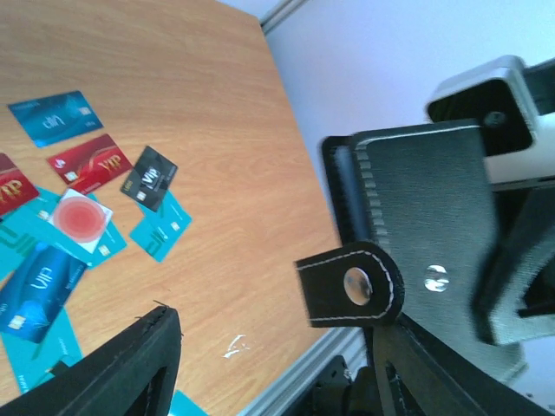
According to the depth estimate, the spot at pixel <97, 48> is 45.8 centimetres from the camera.
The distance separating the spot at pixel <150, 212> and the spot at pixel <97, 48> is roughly 23.7 centimetres.
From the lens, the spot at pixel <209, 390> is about 42.7 centimetres away.
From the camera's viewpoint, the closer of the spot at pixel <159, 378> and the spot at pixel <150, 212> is the spot at pixel <159, 378>.
